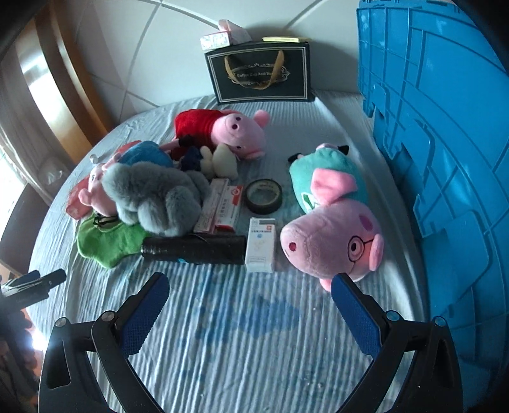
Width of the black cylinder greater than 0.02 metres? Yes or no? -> Yes.
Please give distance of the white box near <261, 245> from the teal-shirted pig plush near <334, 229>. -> Approximately 0.089 metres.
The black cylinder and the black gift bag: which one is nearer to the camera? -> The black cylinder.
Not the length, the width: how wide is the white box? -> Approximately 0.033 metres.
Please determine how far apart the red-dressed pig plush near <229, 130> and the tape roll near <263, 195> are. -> Approximately 0.107 metres.
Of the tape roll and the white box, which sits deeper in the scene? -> The tape roll.
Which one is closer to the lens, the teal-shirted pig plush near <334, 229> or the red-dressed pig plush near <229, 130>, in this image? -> The teal-shirted pig plush.
